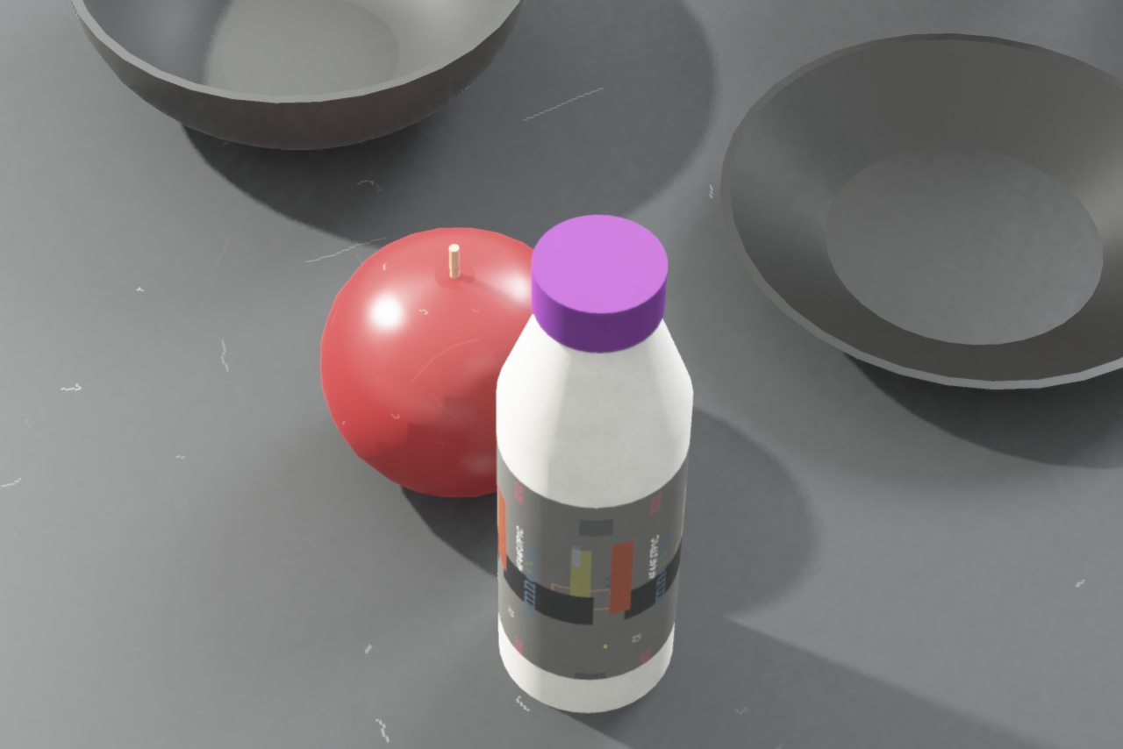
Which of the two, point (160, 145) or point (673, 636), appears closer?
point (673, 636)

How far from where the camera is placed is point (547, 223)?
2.471 ft

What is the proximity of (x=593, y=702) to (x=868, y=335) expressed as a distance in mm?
144

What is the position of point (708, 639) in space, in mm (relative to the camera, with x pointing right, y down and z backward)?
(39, 70, -652)

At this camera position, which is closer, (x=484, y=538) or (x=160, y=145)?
(x=484, y=538)

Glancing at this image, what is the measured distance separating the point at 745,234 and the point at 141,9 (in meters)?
0.214

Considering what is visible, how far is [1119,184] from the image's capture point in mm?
753

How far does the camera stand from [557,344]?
0.550 metres

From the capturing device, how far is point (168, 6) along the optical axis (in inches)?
31.49

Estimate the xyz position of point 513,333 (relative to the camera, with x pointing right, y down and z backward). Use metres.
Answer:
(-0.012, -0.011, -0.638)

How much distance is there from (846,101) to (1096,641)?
7.92 inches

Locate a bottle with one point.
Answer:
(591, 471)

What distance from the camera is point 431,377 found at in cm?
63.4

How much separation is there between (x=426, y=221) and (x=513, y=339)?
0.408 feet

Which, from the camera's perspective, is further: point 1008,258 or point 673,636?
point 1008,258

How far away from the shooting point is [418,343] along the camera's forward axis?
0.635 meters

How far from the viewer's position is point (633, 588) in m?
0.600

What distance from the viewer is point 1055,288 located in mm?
732
